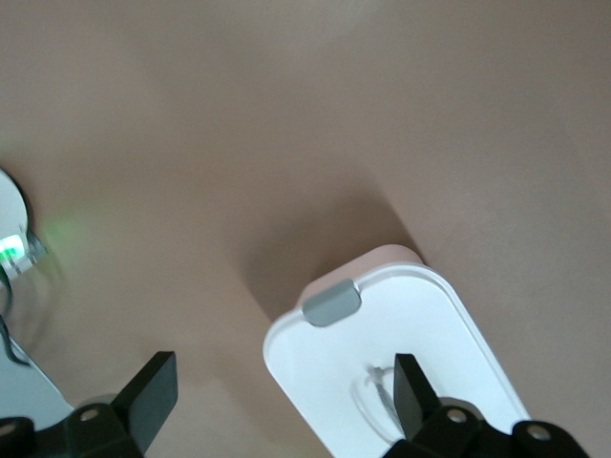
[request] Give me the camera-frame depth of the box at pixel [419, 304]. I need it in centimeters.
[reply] 38.4
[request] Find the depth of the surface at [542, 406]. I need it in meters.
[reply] 0.570
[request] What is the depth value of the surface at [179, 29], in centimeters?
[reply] 47.0
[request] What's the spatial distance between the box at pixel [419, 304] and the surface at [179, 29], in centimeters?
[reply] 44.6
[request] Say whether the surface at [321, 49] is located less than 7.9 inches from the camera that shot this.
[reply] No.
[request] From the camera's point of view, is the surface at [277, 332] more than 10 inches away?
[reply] Yes.
